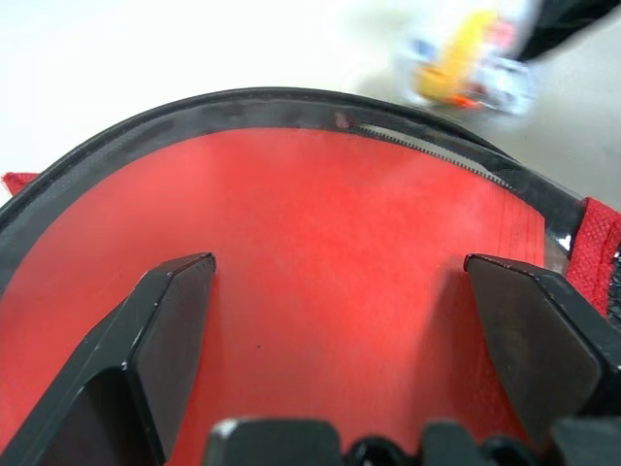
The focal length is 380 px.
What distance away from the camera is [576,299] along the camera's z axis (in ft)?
0.23

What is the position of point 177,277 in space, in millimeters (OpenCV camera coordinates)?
(-27, 8, 78)

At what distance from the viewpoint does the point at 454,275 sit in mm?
107

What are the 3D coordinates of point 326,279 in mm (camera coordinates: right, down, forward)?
(4, 12, 106)

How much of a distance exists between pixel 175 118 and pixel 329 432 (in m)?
0.11

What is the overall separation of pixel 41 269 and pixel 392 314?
3.84 inches

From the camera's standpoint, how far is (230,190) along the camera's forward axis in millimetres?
121

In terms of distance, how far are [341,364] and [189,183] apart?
7.2 centimetres

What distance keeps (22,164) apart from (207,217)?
0.09 meters

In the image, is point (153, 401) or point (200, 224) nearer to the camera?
point (153, 401)

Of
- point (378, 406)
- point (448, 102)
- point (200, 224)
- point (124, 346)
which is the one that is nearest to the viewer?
point (124, 346)

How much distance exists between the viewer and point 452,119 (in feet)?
0.54

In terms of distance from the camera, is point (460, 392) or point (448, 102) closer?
point (460, 392)

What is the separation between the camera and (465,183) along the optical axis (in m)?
0.12

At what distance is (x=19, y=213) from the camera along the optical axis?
11.1 cm

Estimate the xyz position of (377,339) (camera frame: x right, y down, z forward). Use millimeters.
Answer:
(17, 26, 97)

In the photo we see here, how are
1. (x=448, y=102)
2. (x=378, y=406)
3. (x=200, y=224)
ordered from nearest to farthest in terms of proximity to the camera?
1. (x=378, y=406)
2. (x=200, y=224)
3. (x=448, y=102)

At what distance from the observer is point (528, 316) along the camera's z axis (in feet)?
0.24

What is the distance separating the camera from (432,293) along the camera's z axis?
104 mm

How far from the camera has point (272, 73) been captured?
190 mm

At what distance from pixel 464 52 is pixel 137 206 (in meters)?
0.12

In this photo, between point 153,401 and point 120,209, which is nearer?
point 153,401

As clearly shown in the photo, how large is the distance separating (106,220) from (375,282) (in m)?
0.08
